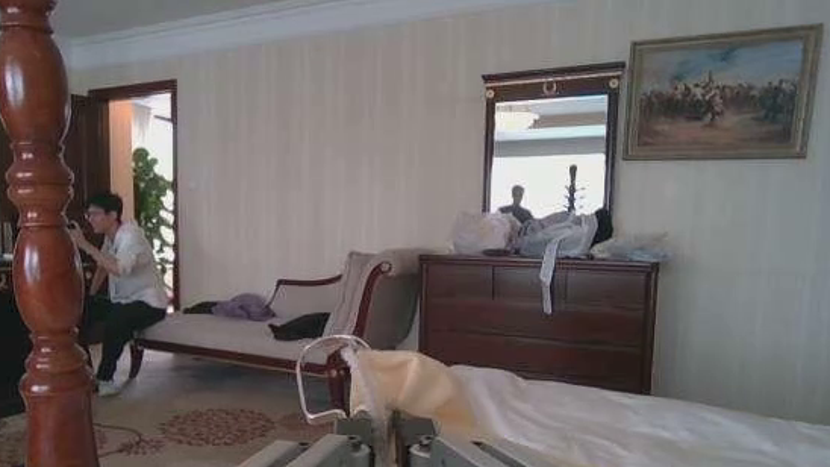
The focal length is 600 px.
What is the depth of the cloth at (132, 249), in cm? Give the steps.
Actual span ≈ 52.1 cm
Opposite edges: (129, 220), (139, 301)
Span in the image = sqrt((139 - 129)^2 + (301 - 220)^2) = 82 px
Distance from the camera = focal length * actual span / span in the image = 600 * 52.1 / 82 = 381.2 cm
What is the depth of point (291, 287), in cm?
408.8
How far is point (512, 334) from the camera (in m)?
3.041
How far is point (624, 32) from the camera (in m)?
3.120
